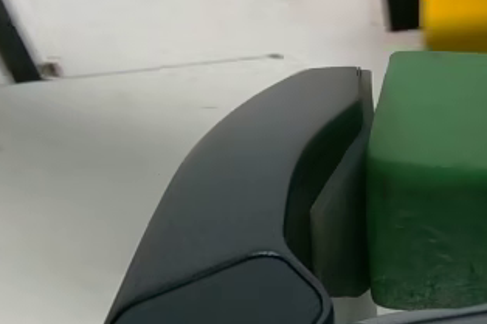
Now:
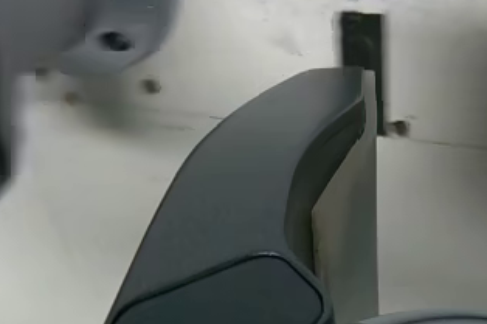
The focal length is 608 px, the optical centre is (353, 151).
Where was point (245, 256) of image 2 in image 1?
on the gripper
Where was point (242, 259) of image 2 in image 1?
on the gripper
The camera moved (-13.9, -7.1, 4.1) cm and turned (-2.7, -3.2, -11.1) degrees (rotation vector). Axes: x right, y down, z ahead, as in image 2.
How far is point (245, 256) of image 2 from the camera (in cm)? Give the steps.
Match in image 1: it moves with the camera, so can't triangulate
Estimated depth ≈ 7.6 cm
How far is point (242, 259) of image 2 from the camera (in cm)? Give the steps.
Match in image 1: it moves with the camera, so can't triangulate
Estimated depth ≈ 7.6 cm
